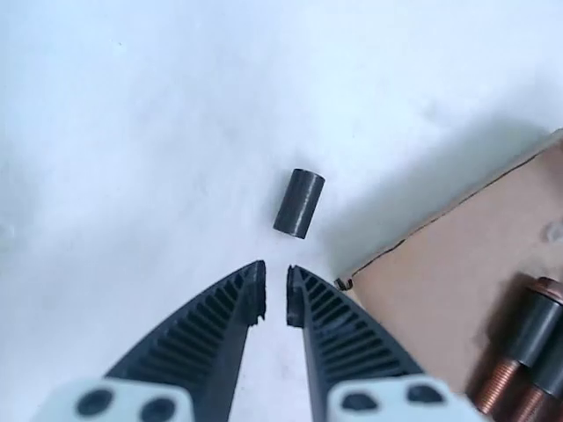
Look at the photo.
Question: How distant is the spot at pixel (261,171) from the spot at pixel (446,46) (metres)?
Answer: around 0.126 m

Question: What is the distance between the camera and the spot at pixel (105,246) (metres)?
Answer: around 0.211 m

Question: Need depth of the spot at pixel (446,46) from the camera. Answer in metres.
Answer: around 0.225 m

